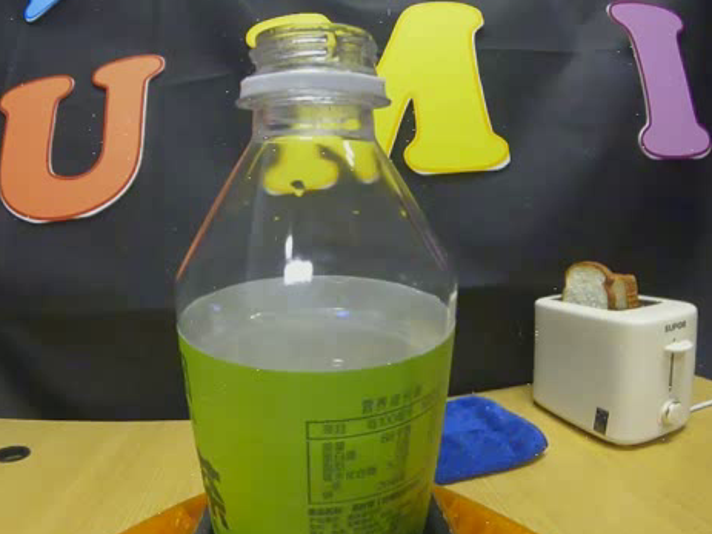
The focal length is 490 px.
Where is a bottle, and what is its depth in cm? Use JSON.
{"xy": [316, 280], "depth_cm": 8.7}
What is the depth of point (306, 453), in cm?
8.9
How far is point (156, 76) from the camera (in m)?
0.62
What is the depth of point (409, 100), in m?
0.59
